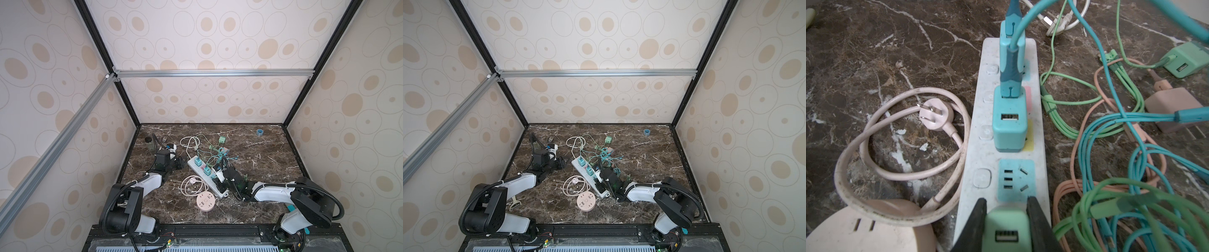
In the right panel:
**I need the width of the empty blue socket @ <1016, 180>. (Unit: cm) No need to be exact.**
3 cm

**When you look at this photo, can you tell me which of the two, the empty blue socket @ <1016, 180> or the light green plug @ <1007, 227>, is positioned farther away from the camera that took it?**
the empty blue socket

